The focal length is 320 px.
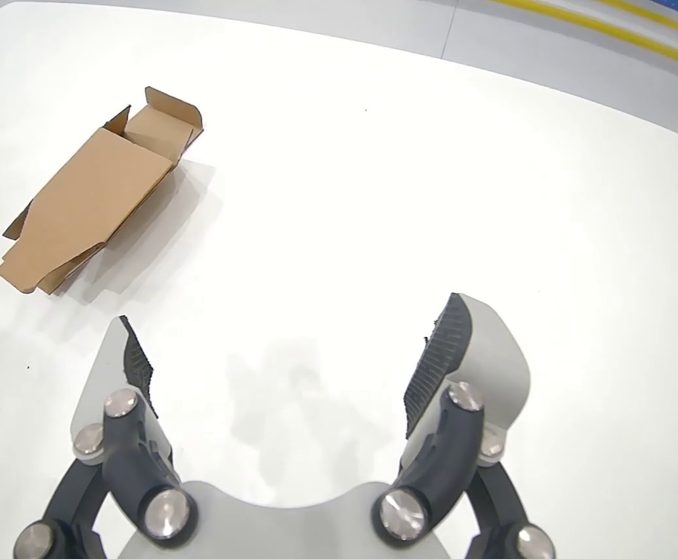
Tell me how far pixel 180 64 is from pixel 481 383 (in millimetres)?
464

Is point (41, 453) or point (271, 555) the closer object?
point (271, 555)

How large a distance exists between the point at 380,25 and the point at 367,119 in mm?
1467

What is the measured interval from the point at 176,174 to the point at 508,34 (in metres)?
1.799

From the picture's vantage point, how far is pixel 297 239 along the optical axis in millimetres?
279

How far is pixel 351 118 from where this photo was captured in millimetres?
340

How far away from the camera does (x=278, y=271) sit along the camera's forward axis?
0.266 metres

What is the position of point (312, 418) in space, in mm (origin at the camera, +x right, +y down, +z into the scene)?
(-21, 103, 225)

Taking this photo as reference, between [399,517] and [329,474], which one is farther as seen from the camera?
[329,474]

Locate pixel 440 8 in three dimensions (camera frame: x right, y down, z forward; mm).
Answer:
(477, -1271, 1518)

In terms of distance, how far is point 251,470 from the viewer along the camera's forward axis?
208mm

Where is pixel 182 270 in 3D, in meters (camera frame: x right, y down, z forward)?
(-0.139, -0.004, 0.260)

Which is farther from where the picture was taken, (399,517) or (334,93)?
(334,93)

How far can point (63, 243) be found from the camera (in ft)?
0.663

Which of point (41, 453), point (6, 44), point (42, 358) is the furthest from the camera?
point (6, 44)

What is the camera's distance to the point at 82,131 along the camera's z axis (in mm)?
315

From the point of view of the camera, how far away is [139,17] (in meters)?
0.400

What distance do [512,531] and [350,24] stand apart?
5.924 ft

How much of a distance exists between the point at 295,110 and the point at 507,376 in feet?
1.121

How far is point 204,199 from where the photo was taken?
289 millimetres

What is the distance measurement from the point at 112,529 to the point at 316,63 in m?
0.479

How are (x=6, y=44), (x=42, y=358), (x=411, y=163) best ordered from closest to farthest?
(x=42, y=358), (x=411, y=163), (x=6, y=44)

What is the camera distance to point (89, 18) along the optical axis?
398 mm
